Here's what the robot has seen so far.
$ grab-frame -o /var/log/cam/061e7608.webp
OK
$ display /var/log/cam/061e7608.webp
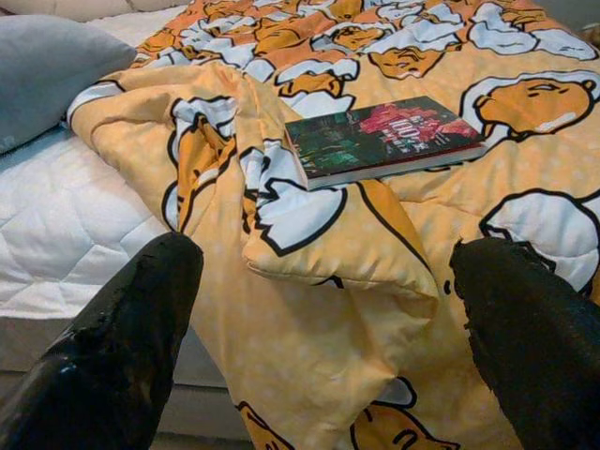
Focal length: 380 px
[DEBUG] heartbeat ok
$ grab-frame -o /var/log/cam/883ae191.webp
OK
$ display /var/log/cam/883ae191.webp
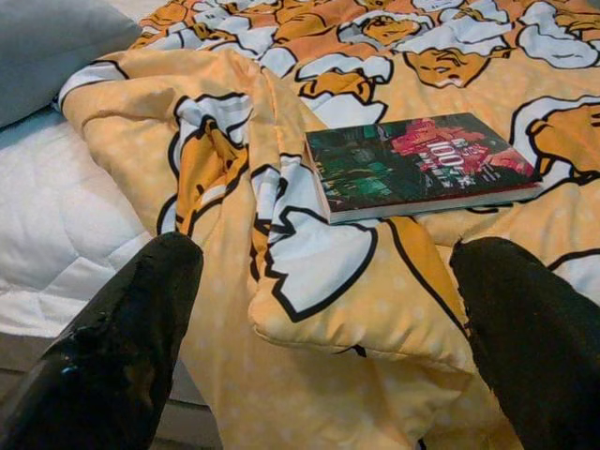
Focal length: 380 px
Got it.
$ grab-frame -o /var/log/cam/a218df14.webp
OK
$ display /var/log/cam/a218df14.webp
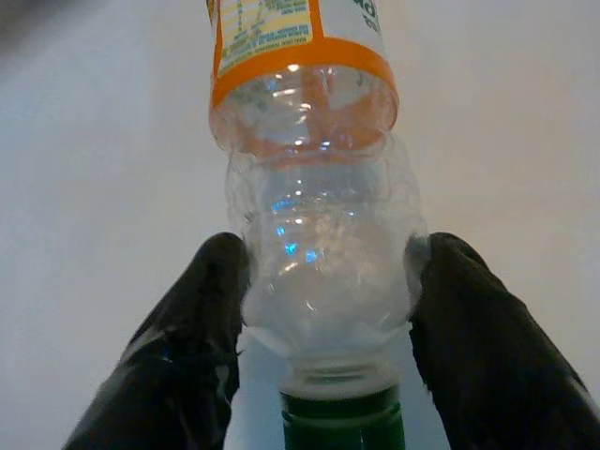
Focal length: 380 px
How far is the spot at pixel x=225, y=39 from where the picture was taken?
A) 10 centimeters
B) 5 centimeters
A
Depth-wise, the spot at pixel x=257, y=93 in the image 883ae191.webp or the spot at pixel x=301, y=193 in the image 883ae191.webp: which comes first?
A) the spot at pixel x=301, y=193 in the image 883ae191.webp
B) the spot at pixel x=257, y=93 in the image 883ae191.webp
A
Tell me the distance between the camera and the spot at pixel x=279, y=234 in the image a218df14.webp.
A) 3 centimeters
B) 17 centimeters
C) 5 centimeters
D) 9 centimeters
D
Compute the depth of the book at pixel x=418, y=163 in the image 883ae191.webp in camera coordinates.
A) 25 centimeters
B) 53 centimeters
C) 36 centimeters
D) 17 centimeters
C
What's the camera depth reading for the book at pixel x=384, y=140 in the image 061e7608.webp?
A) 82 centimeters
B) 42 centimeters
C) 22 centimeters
B
